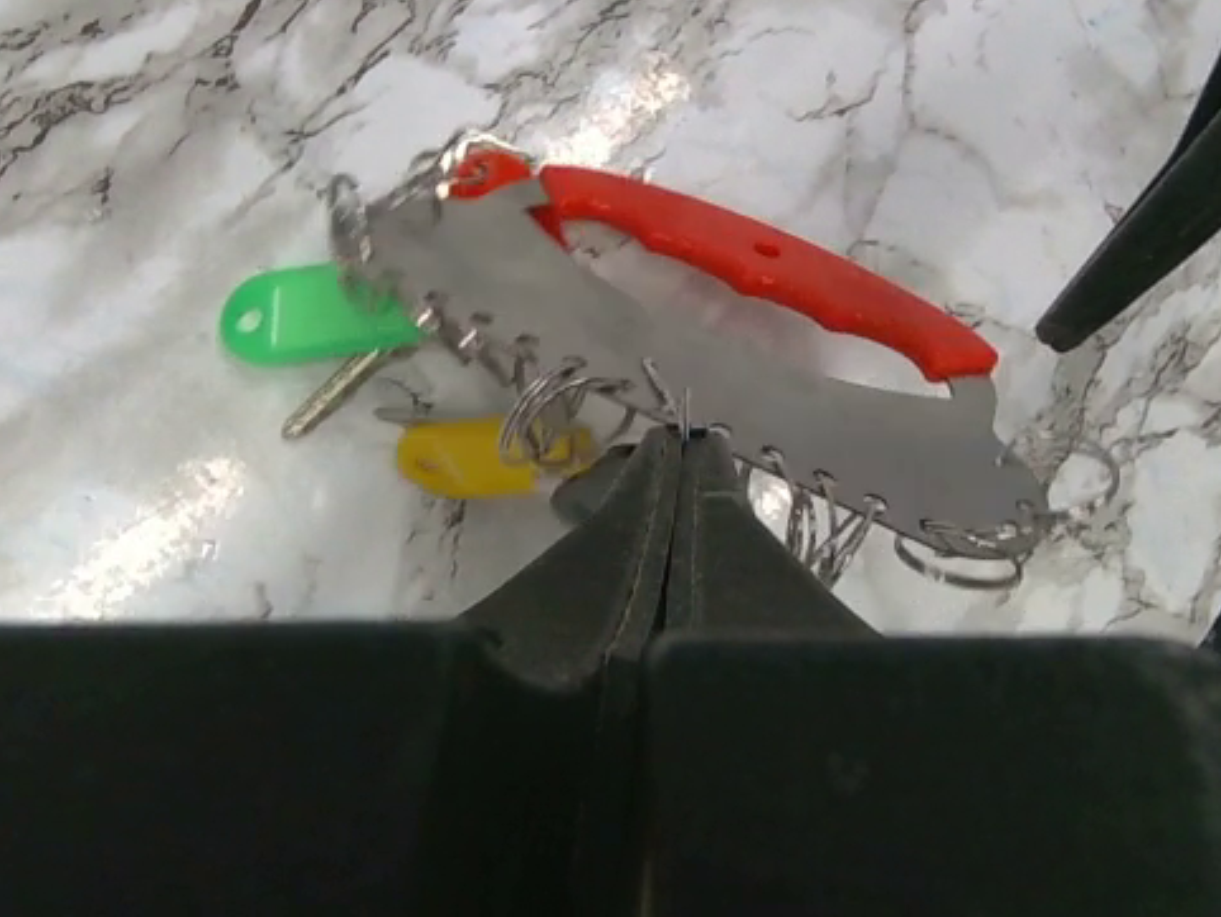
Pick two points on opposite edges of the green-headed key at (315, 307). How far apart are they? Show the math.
Real size ≈ 2.2 cm
Endpoints: (308, 264), (325, 361)
Size in the image = √((325 - 308)² + (361 - 264)²) = 98 px
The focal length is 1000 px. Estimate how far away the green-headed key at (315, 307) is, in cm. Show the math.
Depth = focal length · real size / size in the image = 1000 · 2.2 / 98 = 22.4 cm
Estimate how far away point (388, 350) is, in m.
0.228
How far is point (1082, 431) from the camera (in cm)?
29.4
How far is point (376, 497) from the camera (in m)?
0.223
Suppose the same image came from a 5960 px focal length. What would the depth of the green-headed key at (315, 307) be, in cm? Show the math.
Depth = focal length · real size / size in the image = 5960 · 2.2 / 98 = 133.8 cm
